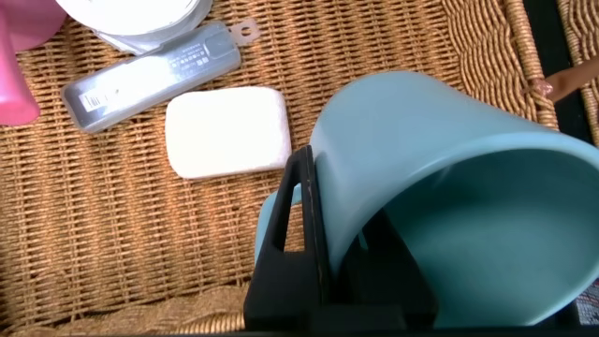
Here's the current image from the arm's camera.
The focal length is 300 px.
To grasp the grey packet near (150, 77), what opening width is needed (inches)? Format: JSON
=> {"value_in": 1.4}
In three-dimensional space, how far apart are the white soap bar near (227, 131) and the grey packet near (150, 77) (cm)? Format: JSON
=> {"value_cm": 7.2}
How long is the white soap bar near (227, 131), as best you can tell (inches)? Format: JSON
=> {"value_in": 3.3}
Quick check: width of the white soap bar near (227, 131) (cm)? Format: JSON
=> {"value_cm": 5.9}
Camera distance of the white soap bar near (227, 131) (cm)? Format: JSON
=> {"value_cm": 20.6}
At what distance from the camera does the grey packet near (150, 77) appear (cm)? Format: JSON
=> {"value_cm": 21.7}
